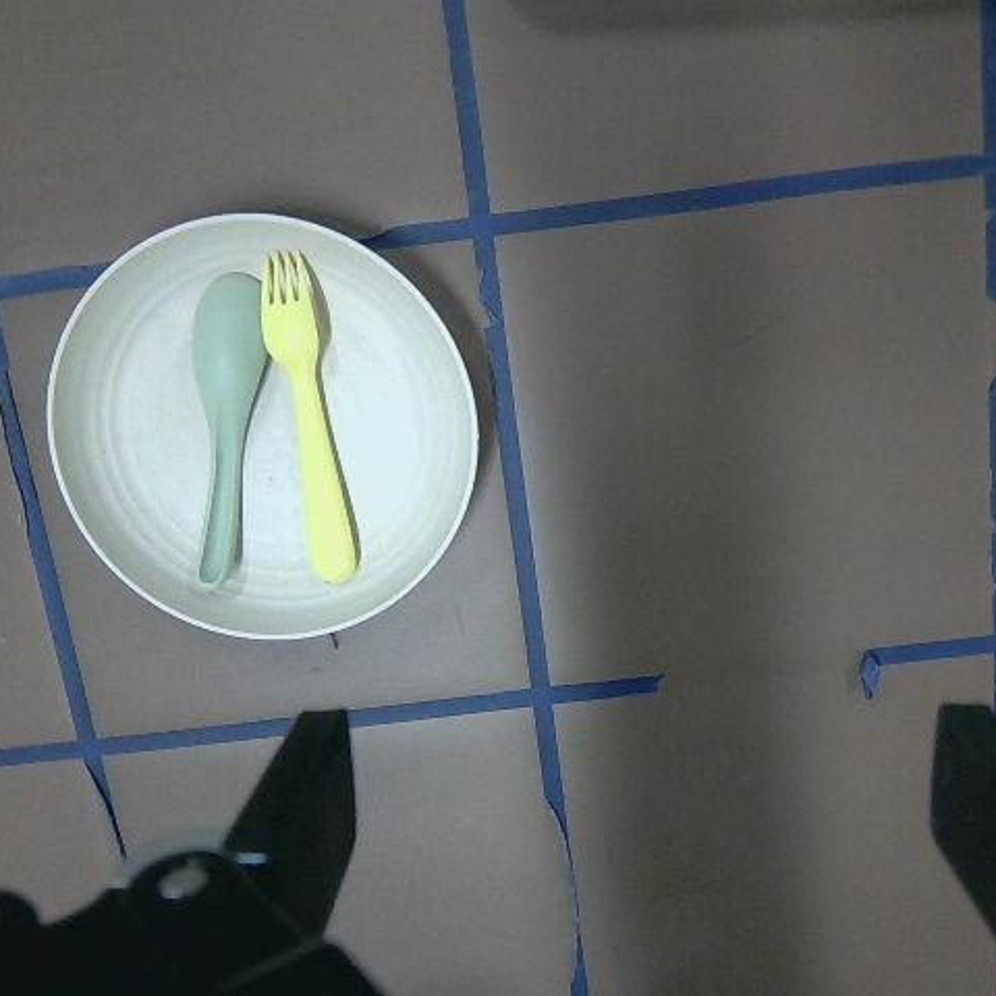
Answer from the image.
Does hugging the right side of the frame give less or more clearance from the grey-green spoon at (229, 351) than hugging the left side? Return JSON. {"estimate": "more"}
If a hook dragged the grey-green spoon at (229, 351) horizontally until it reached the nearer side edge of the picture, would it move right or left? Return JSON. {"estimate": "left"}
